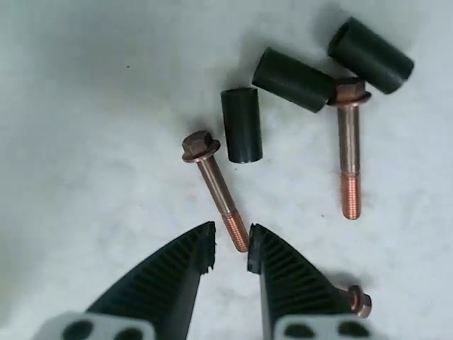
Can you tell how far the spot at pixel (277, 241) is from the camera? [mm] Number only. 111
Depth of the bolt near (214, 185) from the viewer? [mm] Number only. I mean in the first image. 176
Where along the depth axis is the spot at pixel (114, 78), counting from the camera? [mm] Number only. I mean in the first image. 159
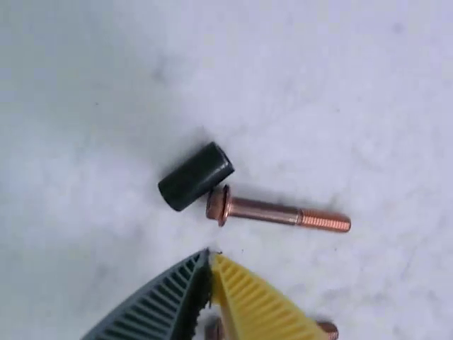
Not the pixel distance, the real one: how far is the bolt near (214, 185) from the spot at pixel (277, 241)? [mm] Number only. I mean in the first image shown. 70
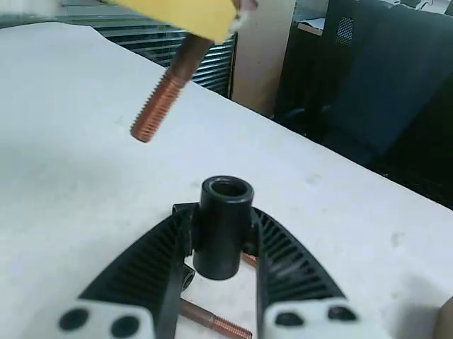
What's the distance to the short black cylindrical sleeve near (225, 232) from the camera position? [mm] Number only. 119
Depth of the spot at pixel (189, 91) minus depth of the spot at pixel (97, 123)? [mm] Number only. 135
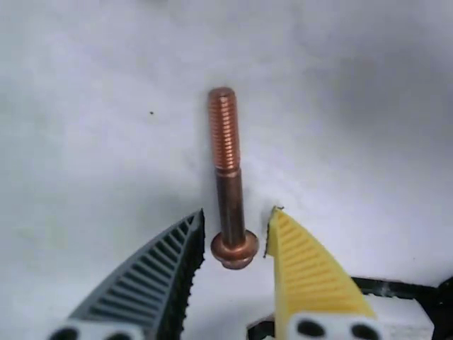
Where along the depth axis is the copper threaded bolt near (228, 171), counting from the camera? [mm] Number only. 115
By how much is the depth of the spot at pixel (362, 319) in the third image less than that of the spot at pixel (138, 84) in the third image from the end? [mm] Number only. 54
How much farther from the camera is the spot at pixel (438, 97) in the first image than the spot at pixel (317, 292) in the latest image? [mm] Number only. 80
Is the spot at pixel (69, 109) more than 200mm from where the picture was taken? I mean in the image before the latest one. Yes.
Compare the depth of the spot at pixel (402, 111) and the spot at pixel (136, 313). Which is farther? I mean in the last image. spot at pixel (402, 111)
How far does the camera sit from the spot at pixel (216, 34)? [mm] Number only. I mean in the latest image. 94
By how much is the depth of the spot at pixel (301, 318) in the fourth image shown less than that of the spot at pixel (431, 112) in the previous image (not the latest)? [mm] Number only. 312
